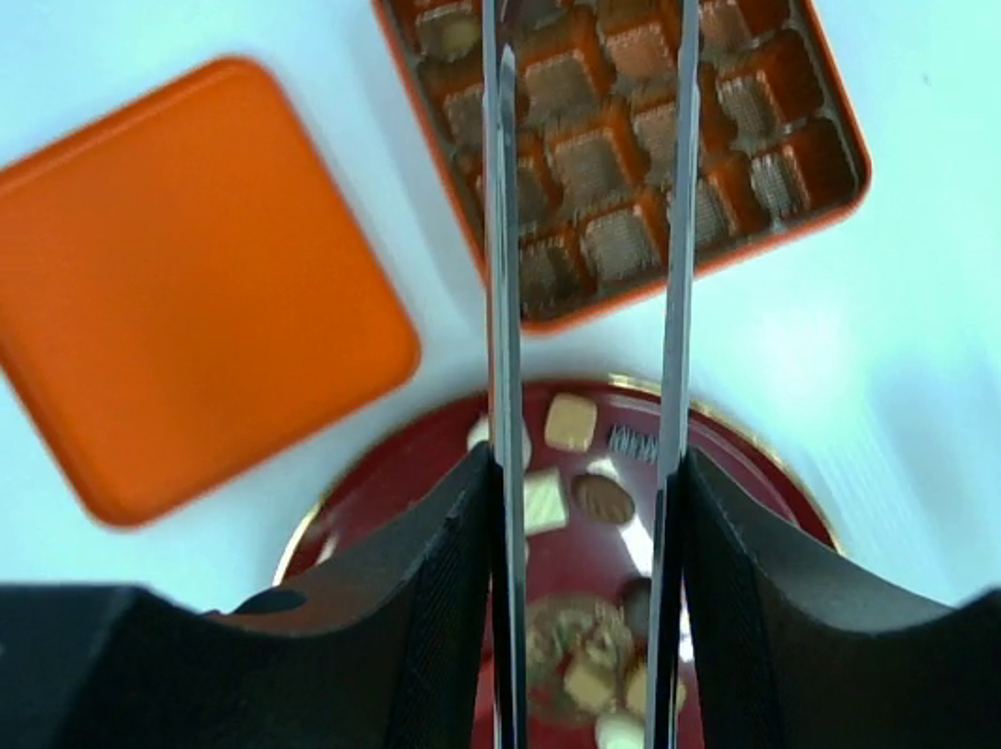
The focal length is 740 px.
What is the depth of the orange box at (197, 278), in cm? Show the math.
True size ≈ 18.6 cm
Endpoints: (12, 380), (342, 200)
Size in pixels = √((342 − 12)² + (380 − 200)²) = 376 px
Distance from the camera = focal length × true size ÷ size in pixels = 740 × 18.6 ÷ 376 = 36.6 cm
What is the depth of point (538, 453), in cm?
37.8
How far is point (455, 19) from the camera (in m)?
0.34
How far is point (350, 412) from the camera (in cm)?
37.5
